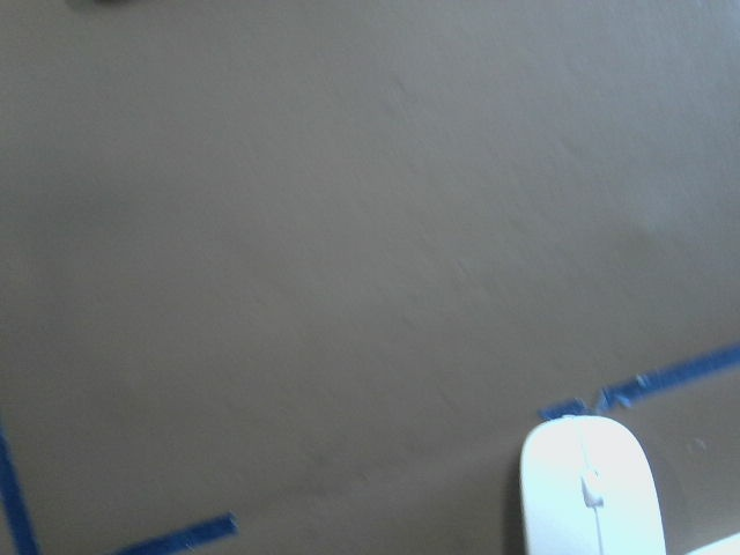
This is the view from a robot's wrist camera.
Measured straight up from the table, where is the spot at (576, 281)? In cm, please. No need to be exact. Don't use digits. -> Zero centimetres
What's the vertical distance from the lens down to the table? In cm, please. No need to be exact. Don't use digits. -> Twenty-five centimetres
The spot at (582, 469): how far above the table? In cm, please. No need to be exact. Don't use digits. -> Two centimetres
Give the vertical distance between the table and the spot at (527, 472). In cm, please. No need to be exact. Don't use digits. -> Two centimetres
